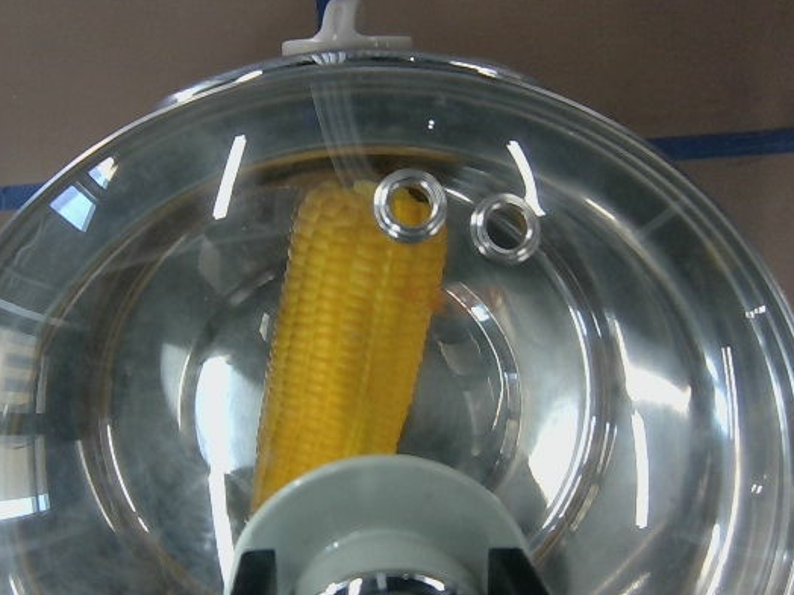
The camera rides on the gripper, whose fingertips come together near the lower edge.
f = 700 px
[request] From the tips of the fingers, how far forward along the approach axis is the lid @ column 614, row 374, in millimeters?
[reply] 86 mm
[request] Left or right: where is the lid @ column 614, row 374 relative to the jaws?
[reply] Right
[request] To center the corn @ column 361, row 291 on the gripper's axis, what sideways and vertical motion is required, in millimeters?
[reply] Left: 2 mm, up: 65 mm
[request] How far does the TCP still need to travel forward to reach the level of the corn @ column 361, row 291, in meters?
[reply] 0.060 m
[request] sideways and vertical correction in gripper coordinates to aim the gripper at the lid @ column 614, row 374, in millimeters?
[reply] Right: 86 mm, up: 35 mm
